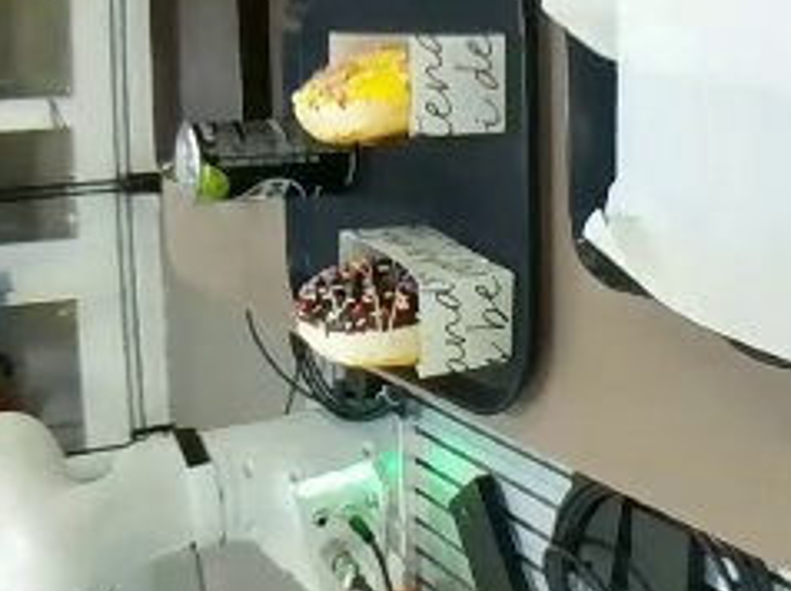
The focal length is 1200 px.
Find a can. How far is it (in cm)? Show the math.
Pixel: (224, 157)
Edge pixels: (174, 161), (353, 161)
Size in the image = 353 - 174 = 179 px
True size ≈ 11.8 cm
Distance = focal length × true size / size in the image = 1200 × 11.8 / 179 = 79.1 cm
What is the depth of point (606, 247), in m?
0.507
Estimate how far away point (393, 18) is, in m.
0.722
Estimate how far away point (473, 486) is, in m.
0.992
